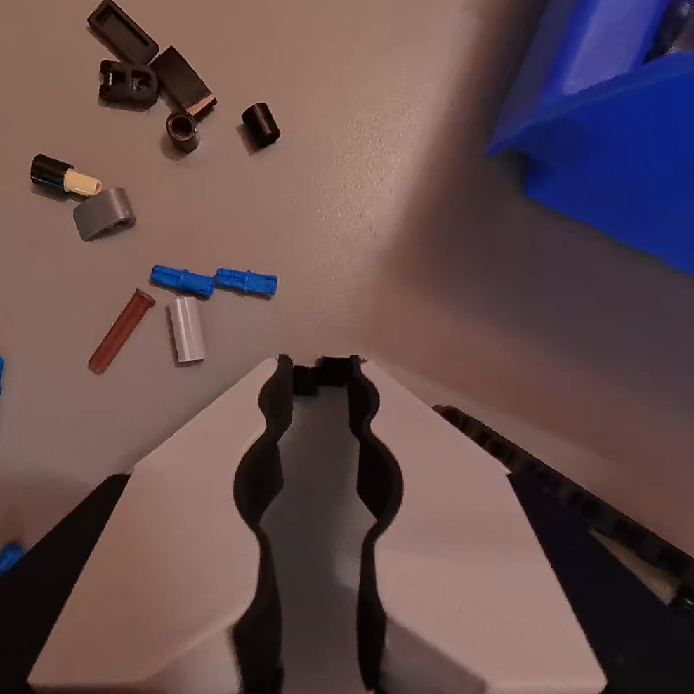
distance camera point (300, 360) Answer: 15.6 centimeters
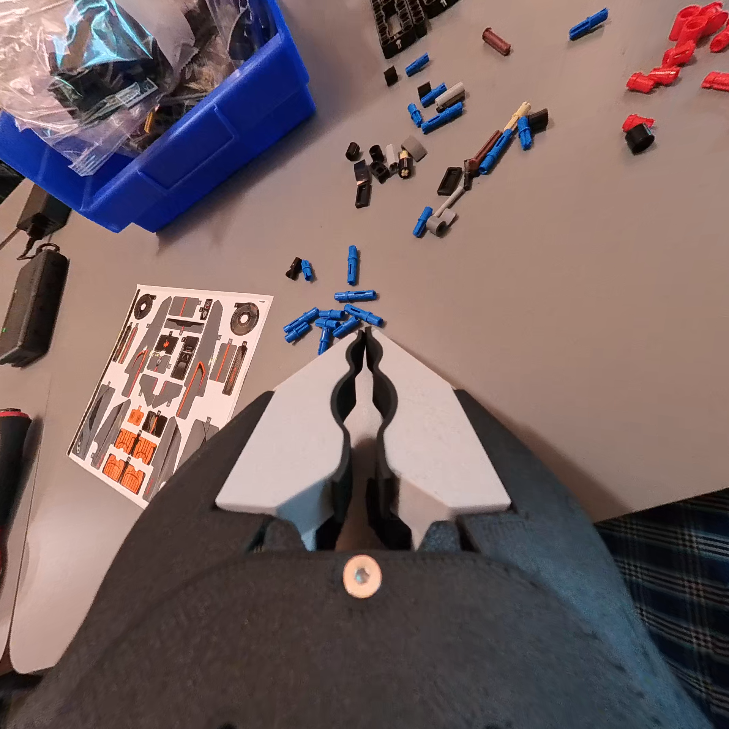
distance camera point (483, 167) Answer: 15.6 centimeters
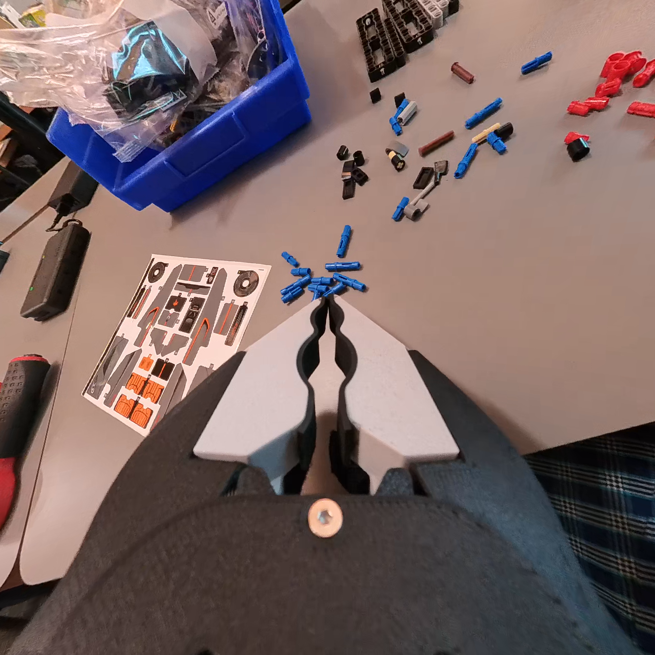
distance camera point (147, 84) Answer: 21.8 centimeters
